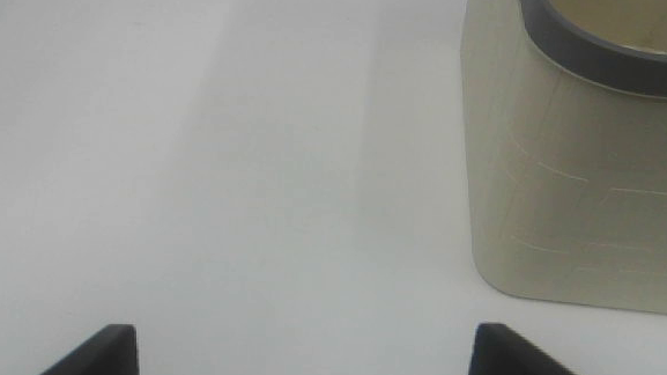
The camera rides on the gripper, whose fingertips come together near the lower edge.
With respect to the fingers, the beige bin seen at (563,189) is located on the right.
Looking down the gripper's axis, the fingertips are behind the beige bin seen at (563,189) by 0.183 m.
